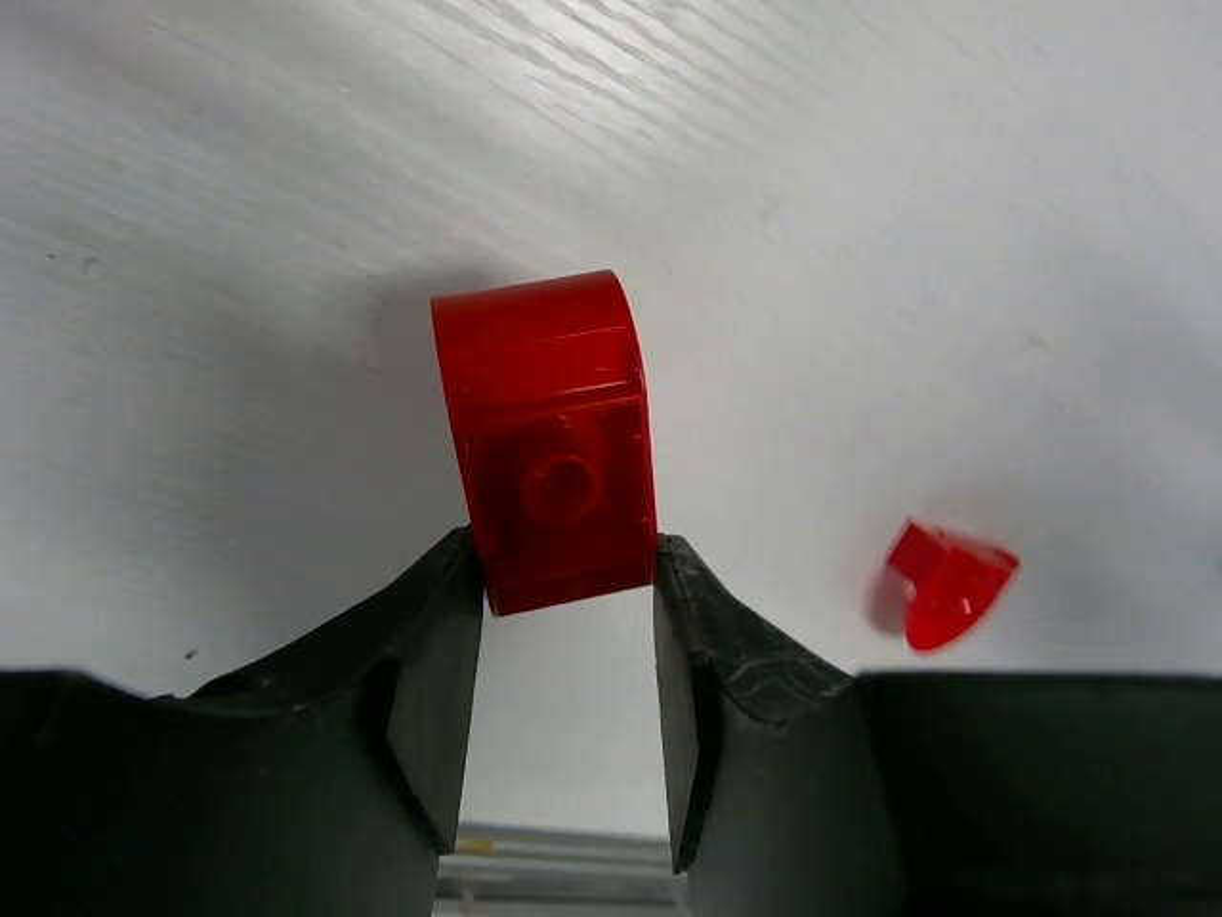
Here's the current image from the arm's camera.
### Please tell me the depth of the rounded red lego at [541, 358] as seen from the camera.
118 millimeters

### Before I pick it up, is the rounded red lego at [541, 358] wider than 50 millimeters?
No

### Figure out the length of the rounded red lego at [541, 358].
56 millimeters

